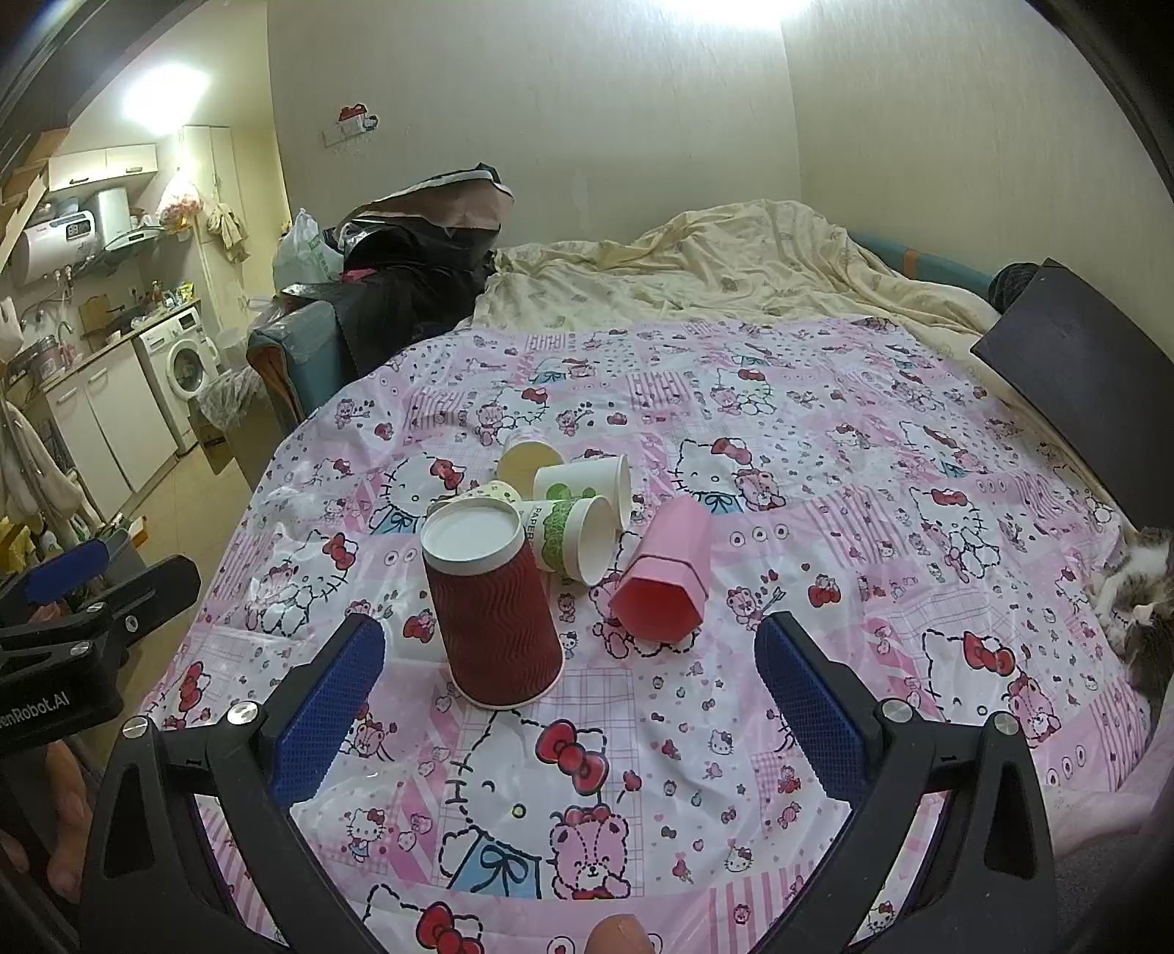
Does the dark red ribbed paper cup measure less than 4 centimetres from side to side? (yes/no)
No
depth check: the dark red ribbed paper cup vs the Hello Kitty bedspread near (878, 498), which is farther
The Hello Kitty bedspread
